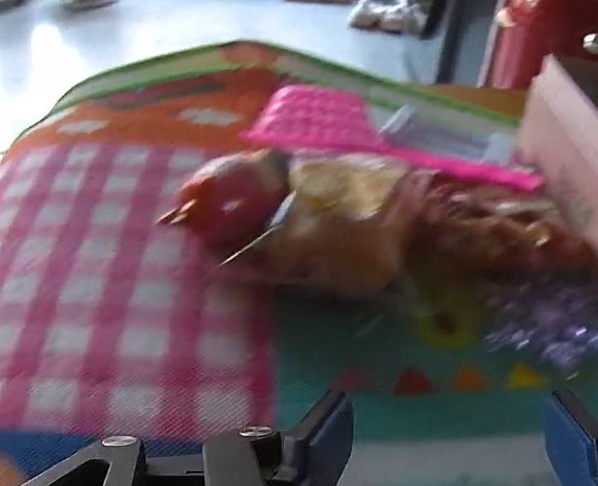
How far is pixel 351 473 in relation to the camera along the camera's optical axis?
18.7cm

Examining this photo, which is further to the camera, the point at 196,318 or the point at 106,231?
the point at 106,231

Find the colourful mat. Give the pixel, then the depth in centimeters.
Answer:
(112, 286), 24.7 centimeters

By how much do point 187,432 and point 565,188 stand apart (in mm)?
217

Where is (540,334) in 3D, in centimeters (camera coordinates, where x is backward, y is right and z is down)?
(-23.7, 9.6, 3.7)

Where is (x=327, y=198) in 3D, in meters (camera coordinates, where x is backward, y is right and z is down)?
(-0.244, 0.011, -0.017)

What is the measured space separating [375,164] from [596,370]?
12.8 cm

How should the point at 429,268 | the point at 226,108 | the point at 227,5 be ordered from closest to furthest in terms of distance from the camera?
the point at 429,268, the point at 226,108, the point at 227,5

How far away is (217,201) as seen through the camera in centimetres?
24.4

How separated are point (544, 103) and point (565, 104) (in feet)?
0.090

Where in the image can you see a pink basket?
(321, 119)

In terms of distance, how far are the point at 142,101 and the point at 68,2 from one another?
2396mm

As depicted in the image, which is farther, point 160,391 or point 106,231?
point 106,231

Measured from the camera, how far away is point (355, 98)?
31.5 centimetres

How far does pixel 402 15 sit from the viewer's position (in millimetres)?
2231

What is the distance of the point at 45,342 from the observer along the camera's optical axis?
220mm

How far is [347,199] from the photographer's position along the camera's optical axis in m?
0.244

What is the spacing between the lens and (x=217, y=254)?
0.808ft

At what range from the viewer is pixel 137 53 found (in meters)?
1.973
